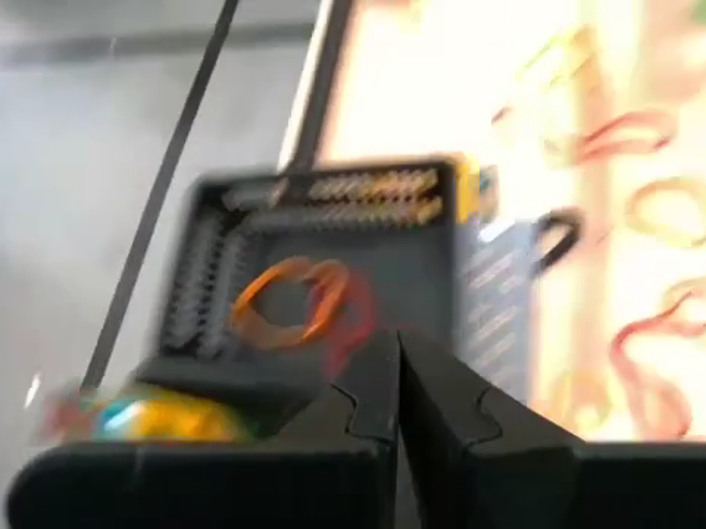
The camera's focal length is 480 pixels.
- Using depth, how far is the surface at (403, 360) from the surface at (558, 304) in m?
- ~0.325 m
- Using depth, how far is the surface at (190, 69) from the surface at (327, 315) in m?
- ~1.979 m
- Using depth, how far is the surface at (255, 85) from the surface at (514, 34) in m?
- ~1.494 m
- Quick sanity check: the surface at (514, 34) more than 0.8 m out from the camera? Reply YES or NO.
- NO
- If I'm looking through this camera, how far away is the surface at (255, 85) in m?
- ~1.805 m
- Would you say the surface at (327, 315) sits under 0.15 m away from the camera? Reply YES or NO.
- NO
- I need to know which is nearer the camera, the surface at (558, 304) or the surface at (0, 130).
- the surface at (558, 304)
